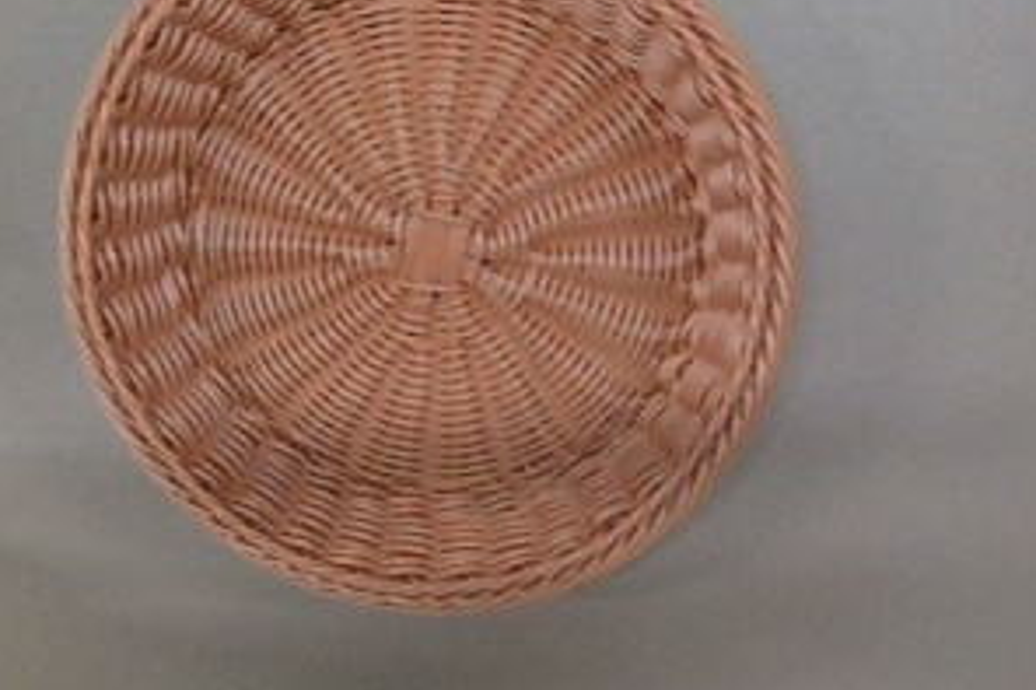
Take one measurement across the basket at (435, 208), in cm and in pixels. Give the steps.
Real size: about 28.8 cm
Opposite edges: (64, 238), (792, 238)
Size in the image = 792 - 64 = 728 px
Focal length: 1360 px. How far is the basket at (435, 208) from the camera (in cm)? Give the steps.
Depth = focal length * real size / size in the image = 1360 * 28.8 / 728 = 53.8 cm
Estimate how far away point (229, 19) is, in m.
0.539
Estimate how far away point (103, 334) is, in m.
0.548
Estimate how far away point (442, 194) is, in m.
0.569
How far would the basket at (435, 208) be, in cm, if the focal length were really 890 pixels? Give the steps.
Depth = focal length * real size / size in the image = 890 * 28.8 / 728 = 35.2 cm
